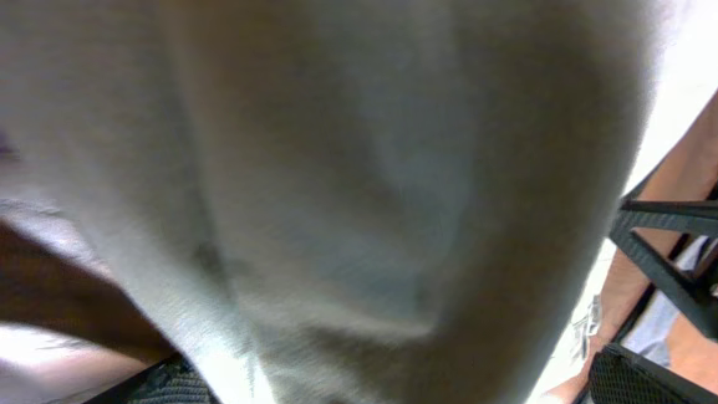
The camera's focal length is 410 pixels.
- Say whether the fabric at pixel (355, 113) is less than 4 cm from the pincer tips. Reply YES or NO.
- NO.
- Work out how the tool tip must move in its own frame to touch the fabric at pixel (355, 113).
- 0.9 cm left; 5.5 cm up; 1.9 cm forward.
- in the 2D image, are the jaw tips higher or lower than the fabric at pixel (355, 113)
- Lower.
